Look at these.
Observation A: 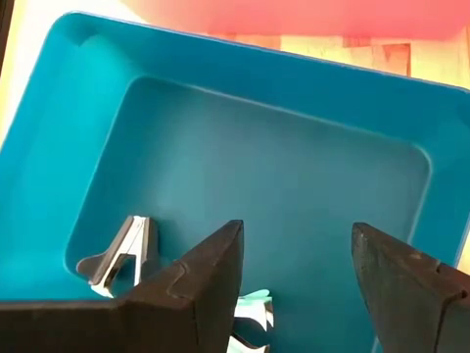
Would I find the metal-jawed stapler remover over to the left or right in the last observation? left
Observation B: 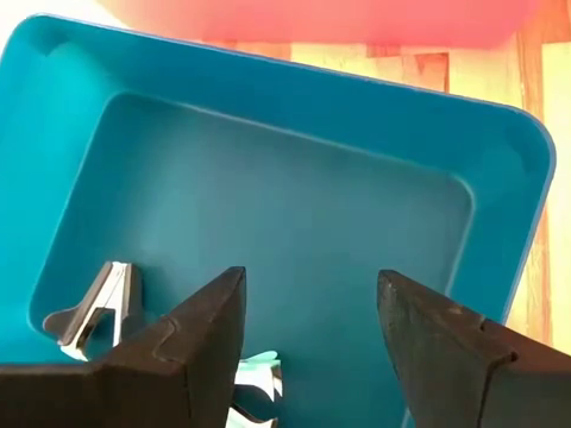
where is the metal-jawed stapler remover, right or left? left
